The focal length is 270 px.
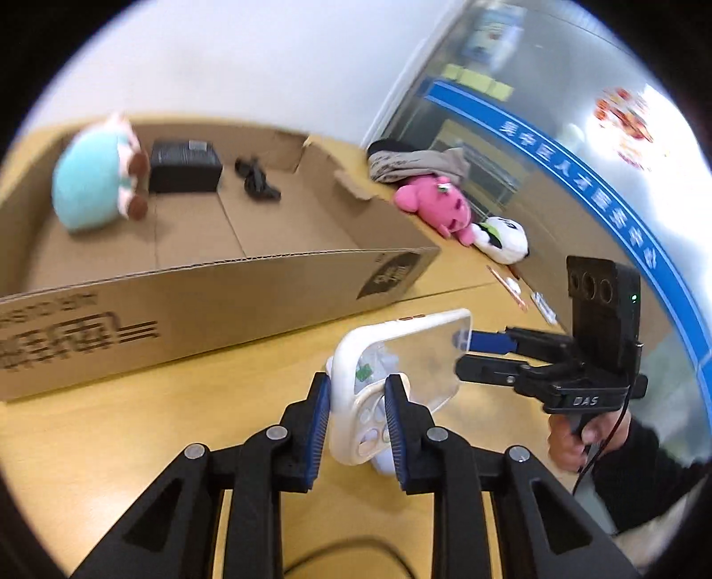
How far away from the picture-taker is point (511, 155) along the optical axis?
0.721 metres

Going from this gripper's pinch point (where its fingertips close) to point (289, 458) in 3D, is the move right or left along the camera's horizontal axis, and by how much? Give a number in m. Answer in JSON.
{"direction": "left", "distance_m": 0.019}

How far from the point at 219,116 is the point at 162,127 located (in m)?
0.513

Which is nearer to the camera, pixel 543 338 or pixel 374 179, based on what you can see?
pixel 543 338

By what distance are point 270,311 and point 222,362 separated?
2.20 inches

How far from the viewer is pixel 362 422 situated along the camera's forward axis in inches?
4.81

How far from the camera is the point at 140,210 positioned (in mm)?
178

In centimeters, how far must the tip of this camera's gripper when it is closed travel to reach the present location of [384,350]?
2.0

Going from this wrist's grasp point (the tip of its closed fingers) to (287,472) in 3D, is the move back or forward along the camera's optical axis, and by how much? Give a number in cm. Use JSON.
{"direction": "back", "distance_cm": 6.6}

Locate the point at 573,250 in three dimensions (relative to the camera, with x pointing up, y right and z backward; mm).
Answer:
(181, 670, -640)

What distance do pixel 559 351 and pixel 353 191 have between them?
313mm

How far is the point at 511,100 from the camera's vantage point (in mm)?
646

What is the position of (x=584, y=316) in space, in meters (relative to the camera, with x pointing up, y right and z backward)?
(-0.007, 0.205, -0.185)

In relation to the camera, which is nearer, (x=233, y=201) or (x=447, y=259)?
(x=233, y=201)

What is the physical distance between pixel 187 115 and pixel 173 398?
32.30 inches

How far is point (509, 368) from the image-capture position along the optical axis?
0.165m

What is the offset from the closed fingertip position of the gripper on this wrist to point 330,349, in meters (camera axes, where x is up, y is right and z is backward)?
(-0.002, -0.024, -0.112)

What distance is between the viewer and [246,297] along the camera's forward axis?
0.517 ft

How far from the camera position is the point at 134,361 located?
129mm

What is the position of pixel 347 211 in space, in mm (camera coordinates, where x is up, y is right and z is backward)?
(142, -15, -386)

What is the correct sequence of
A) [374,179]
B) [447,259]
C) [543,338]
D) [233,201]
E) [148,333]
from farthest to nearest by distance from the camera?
1. [374,179]
2. [447,259]
3. [233,201]
4. [543,338]
5. [148,333]

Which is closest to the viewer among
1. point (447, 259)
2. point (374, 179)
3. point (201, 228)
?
point (201, 228)

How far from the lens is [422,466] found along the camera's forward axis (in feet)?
0.223

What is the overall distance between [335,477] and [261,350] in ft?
0.371

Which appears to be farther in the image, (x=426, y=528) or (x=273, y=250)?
(x=273, y=250)

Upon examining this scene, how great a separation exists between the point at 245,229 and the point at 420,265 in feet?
0.661

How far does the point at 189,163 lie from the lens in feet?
0.839
